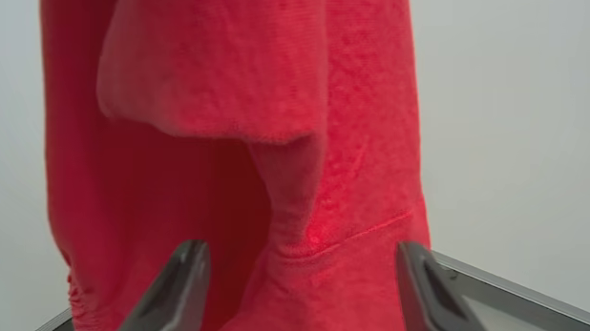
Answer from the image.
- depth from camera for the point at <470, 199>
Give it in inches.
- roughly 25.0 in
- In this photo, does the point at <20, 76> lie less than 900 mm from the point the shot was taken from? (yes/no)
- yes
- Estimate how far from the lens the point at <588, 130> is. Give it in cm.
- roughly 52.0 cm
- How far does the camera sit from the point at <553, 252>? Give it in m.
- roughly 0.595 m
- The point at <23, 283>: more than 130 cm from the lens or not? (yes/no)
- no
